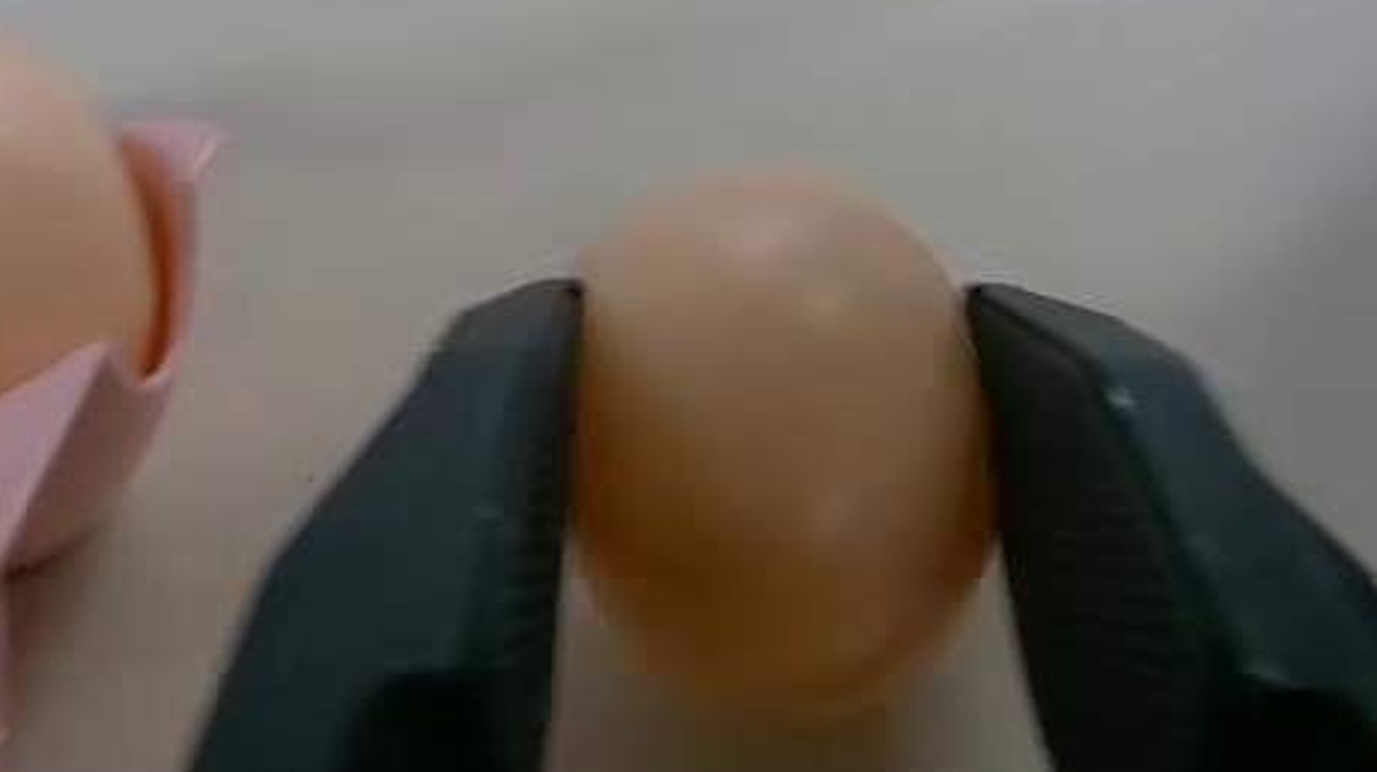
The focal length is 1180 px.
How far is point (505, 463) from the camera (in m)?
0.070
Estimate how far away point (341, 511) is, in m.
0.068
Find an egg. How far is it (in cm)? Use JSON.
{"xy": [785, 505], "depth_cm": 8.6}
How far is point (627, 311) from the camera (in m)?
0.094
